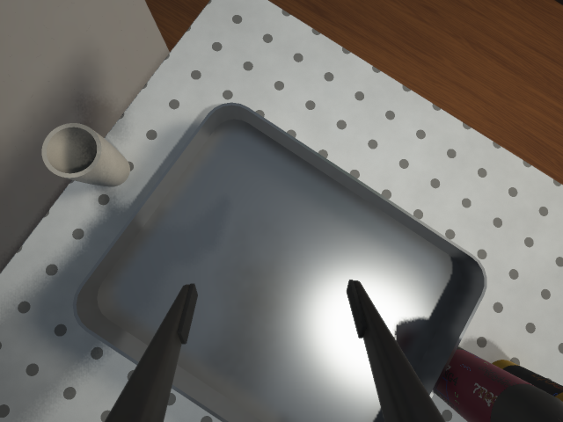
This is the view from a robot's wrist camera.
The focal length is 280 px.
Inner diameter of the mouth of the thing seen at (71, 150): 4.4 cm
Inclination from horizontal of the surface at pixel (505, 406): 90°
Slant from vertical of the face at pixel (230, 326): 90°
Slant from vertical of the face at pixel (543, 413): 30°
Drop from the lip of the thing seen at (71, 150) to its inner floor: 6.7 cm
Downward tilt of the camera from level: 82°
